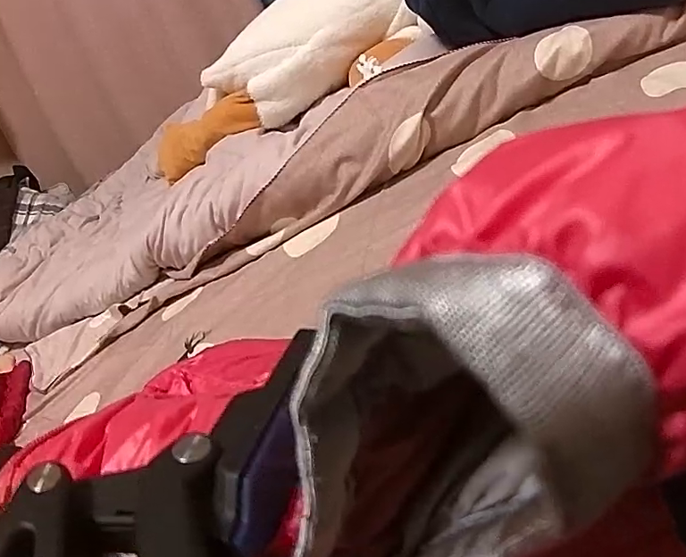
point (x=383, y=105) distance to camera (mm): 542
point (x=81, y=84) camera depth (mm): 1456
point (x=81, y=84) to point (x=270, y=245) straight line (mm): 1242
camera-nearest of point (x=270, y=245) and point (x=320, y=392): point (x=320, y=392)
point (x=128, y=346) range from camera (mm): 635
